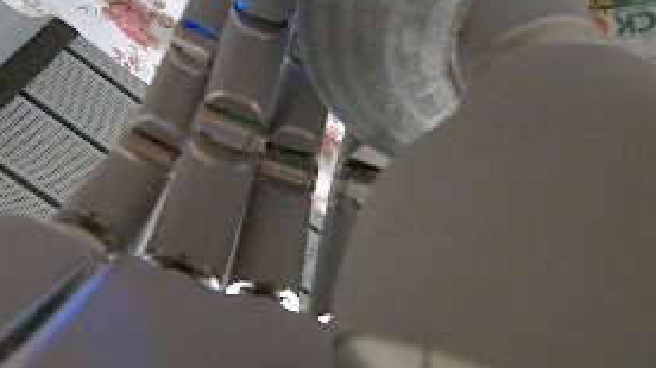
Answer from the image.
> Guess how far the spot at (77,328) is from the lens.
Depth: 5.9cm.
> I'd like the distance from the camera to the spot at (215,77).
It's about 12.1cm away.
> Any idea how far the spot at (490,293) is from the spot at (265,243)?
Roughly 7.3cm in a straight line.
